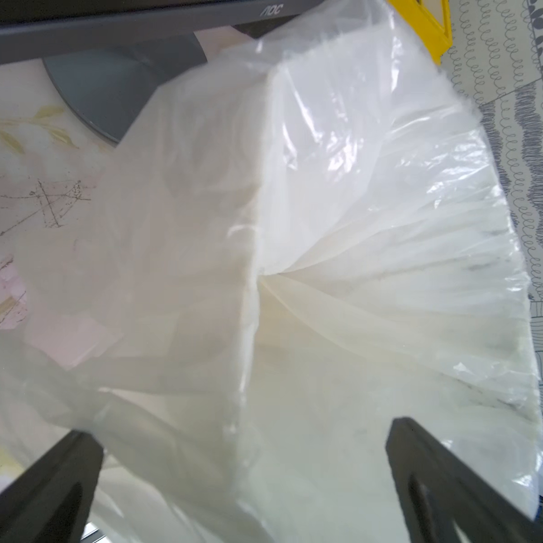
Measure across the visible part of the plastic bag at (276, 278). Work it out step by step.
Real span ≈ 37.7 cm
Edge pixels: (28, 303), (520, 255)
Span in the image = √((520 − 28)² + (303 − 255)²) = 494 px
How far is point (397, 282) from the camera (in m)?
0.239
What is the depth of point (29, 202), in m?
0.289
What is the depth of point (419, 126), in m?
0.165
